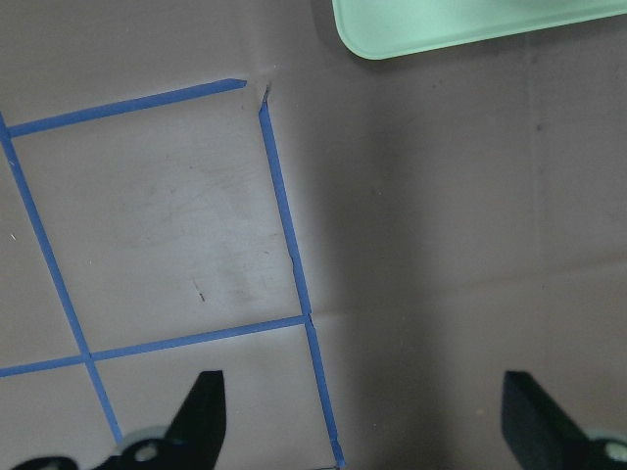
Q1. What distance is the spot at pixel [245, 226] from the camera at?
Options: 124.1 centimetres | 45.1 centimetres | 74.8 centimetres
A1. 45.1 centimetres

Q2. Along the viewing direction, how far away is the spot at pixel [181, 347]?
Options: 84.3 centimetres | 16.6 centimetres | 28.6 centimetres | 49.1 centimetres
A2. 49.1 centimetres

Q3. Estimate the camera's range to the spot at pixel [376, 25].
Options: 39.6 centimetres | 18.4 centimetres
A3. 39.6 centimetres

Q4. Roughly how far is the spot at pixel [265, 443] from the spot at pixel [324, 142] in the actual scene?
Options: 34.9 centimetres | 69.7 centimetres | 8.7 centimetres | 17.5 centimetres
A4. 34.9 centimetres

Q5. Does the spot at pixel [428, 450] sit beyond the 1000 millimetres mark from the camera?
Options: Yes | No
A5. No

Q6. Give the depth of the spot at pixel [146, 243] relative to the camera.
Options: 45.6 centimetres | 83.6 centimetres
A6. 45.6 centimetres

